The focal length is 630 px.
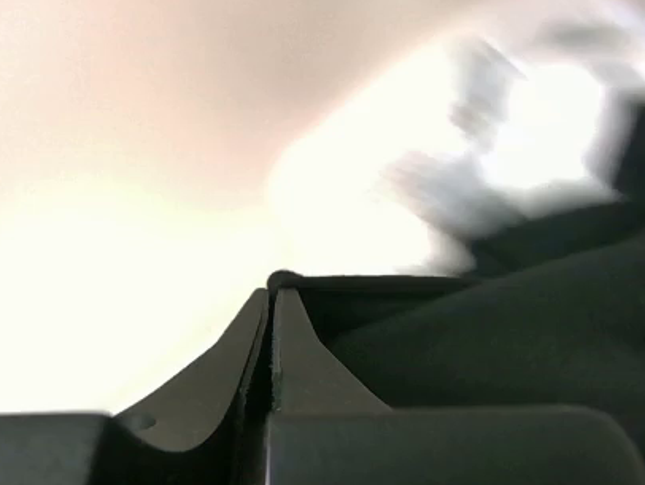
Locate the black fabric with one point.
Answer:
[580,310]

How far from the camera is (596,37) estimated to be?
1.280 ft

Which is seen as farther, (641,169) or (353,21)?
(353,21)

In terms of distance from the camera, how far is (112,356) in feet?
1.824

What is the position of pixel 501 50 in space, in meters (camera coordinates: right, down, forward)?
(0.121, -0.130, 0.422)

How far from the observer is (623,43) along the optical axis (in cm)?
37.7

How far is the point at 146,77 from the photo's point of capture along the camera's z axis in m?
0.368

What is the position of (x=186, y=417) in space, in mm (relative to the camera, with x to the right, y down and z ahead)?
(-17, 21, 76)

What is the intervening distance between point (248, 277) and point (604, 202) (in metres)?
0.308

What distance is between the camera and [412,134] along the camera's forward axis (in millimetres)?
446

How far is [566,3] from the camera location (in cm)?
41.5

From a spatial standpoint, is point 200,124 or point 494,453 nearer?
point 494,453

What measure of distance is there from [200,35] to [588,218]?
0.822 ft

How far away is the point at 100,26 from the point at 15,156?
0.325 feet

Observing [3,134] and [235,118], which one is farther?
[235,118]

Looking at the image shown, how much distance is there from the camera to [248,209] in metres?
0.498

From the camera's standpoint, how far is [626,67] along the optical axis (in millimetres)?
363

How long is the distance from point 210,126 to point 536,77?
0.694 ft
